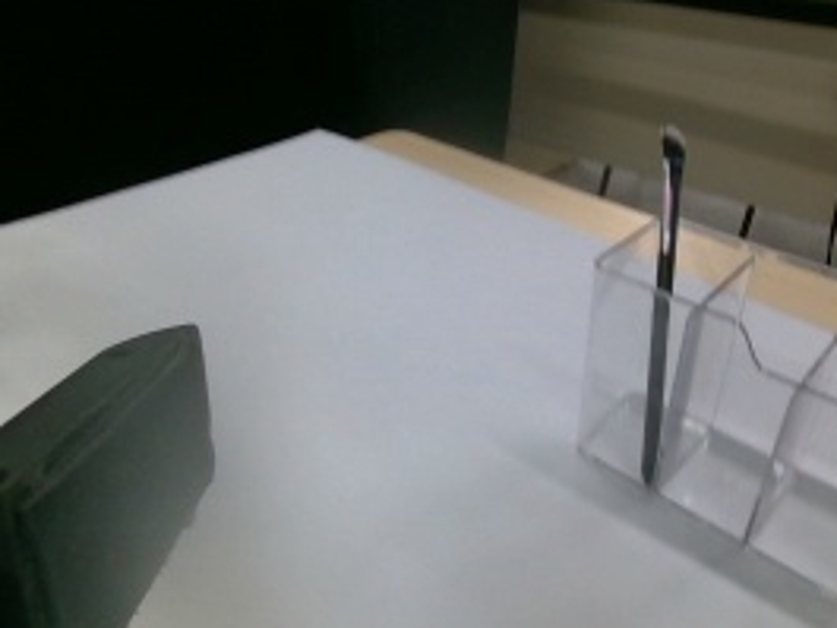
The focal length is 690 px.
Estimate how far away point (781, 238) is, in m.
1.875
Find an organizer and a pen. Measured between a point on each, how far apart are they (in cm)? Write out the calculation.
Organizer: at (772, 314), depth ≈ 28.1 cm
Pen: at (674, 143), depth ≈ 29.4 cm
Offset in the image plane ≈ 8.2 cm
Depth offset = 29.4 − 28.1 = 1.3 cm
Distance = √(offset in the image plane² + depth offset²) = √(8.2² + 1.3²) = 8.3 cm
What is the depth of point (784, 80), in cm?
136.3
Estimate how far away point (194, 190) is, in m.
0.572
